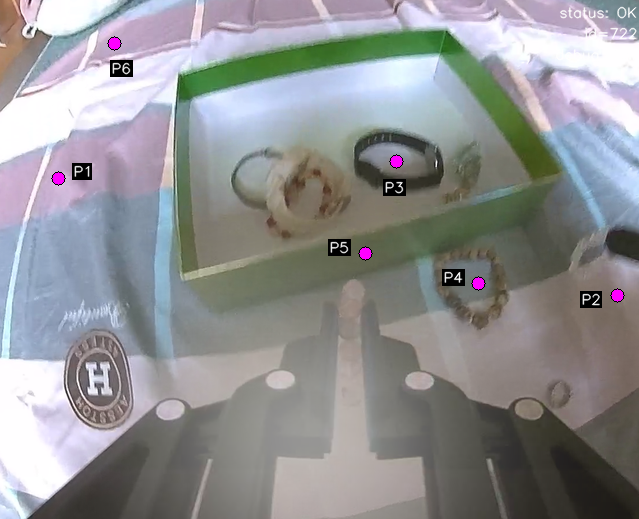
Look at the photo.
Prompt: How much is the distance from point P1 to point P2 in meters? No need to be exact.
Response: Approximately 0.59 metres

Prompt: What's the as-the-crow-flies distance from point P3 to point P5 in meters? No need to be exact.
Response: Approximately 0.12 metres

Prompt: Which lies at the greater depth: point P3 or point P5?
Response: Point P3

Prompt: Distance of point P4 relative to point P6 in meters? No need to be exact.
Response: Approximately 0.62 metres

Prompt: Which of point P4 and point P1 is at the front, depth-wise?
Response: Point P4

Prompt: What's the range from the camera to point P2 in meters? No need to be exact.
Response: Approximately 0.24 metres

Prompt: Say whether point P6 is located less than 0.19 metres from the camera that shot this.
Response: No

